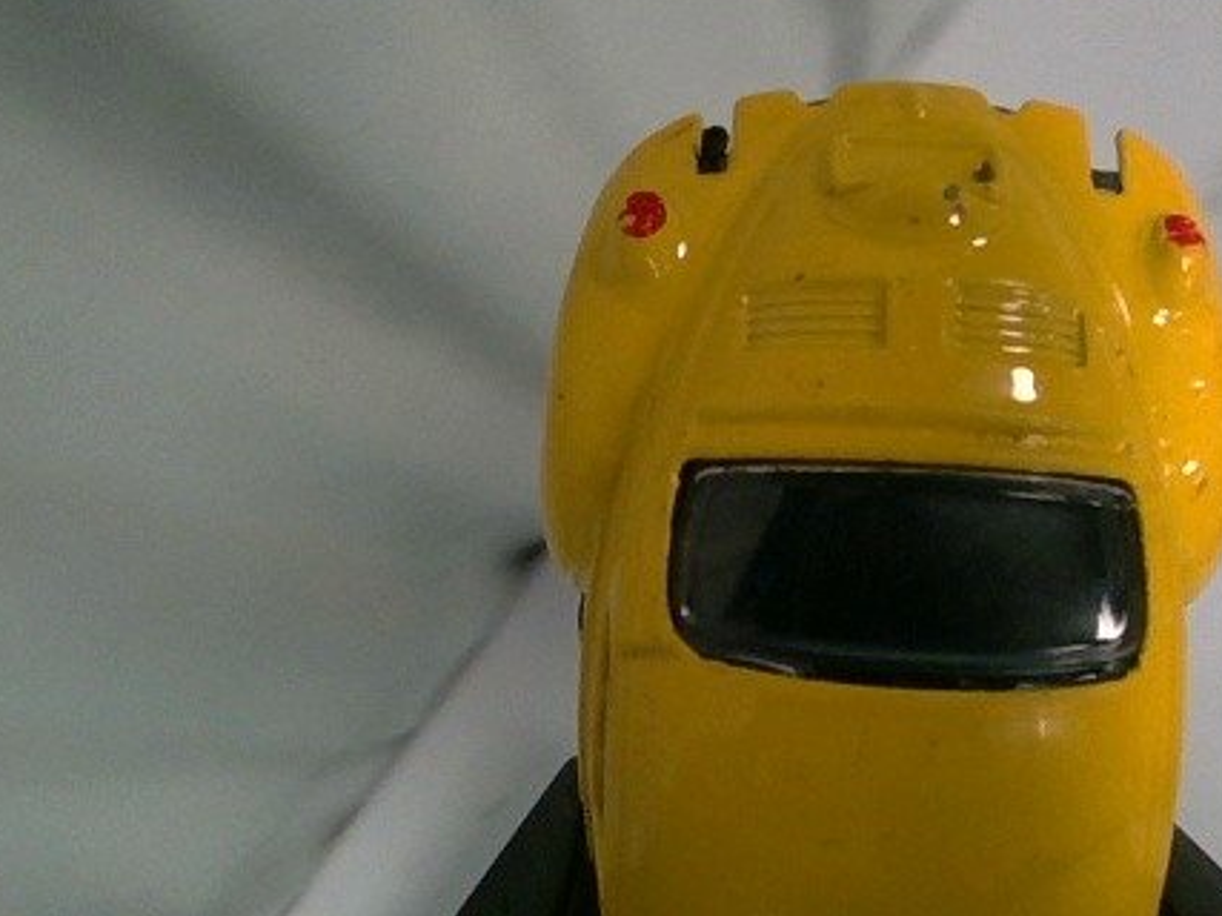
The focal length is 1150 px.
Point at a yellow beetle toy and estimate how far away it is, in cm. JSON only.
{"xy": [897, 654], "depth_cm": 6.5}
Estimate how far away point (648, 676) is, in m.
0.068
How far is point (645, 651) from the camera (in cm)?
6.8
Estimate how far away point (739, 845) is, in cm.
6.8
